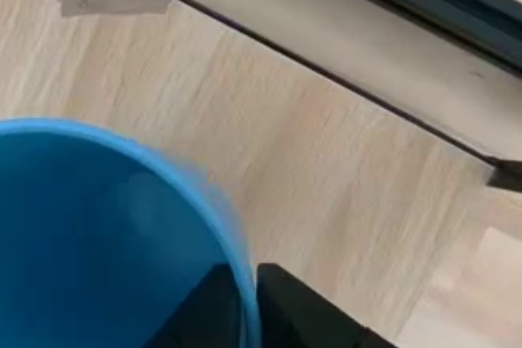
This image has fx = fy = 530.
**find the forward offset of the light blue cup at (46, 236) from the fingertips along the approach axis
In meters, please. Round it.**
0.04 meters

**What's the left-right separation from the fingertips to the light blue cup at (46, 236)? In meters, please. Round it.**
left 0.05 meters

